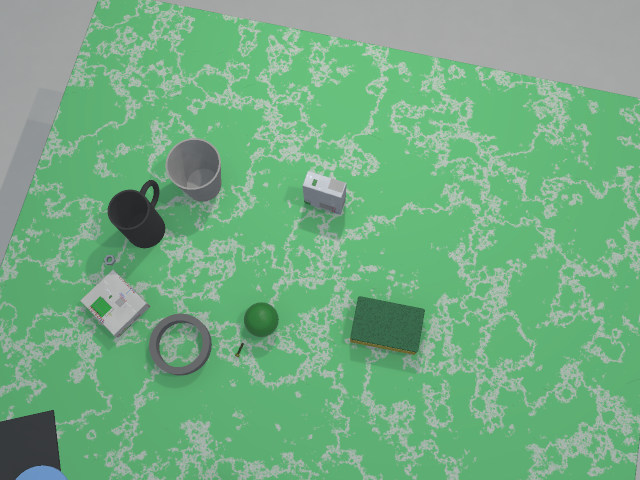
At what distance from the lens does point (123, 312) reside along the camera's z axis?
1.18m

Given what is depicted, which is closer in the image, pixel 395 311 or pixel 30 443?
pixel 30 443

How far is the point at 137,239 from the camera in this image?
3.895 feet

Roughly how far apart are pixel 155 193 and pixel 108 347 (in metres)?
0.27

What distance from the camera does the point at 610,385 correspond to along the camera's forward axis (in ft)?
3.82

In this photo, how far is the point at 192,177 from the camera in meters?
1.27

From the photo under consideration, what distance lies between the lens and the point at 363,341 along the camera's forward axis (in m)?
1.15

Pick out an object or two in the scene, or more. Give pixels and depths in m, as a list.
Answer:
- ball [261, 319]: 1.147 m

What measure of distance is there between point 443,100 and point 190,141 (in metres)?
0.46

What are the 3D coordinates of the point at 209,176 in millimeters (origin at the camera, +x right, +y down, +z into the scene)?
(-195, -112, 1270)

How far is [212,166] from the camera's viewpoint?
1.25 metres

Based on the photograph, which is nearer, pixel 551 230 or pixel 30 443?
pixel 30 443

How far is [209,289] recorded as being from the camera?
3.998ft

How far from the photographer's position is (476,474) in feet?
3.71

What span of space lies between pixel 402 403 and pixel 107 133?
70.3 cm

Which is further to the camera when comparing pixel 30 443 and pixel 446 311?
pixel 446 311

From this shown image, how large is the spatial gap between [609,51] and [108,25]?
152.3 cm

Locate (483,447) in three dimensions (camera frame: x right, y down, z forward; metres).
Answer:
(0.259, 0.329, 1.142)
